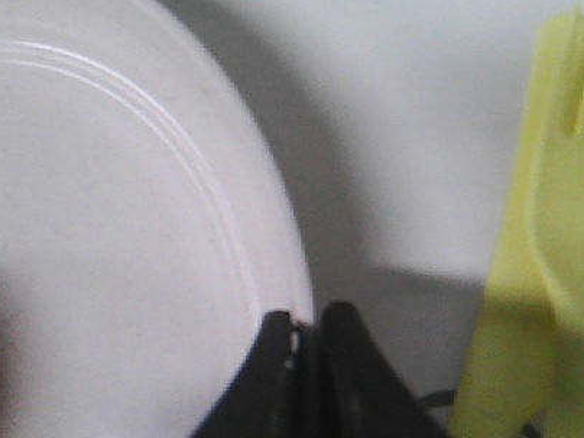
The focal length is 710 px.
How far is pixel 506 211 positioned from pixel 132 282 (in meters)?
0.077

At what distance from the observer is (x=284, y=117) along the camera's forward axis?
15.9 centimetres

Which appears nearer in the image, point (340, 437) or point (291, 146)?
point (340, 437)

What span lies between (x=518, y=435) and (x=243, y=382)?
5.6 centimetres

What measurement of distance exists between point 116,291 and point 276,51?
0.064m

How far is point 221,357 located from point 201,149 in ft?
0.139

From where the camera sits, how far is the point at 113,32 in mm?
153

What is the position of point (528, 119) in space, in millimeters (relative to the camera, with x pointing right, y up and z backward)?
(46, 19, -137)

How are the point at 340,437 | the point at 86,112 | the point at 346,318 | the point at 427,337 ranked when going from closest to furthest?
the point at 340,437
the point at 346,318
the point at 427,337
the point at 86,112

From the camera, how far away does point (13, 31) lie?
0.165m

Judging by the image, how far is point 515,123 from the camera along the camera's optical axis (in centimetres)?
14.1

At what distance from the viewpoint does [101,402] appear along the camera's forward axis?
150 mm

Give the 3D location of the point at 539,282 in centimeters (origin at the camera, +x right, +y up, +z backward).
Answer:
(4.3, -1.1, -12.5)

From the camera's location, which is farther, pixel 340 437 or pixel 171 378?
pixel 171 378

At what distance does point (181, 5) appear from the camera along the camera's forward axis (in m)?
0.175

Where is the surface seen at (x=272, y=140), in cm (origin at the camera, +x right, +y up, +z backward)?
(-0.4, 1.7, -15.8)

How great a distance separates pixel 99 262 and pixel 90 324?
1.3 centimetres

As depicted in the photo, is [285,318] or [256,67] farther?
[256,67]

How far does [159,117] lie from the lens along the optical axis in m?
0.154

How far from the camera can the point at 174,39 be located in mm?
145

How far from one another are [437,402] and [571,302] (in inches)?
1.21

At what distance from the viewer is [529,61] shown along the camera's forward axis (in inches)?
5.61

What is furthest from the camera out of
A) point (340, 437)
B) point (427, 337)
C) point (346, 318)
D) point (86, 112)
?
point (86, 112)
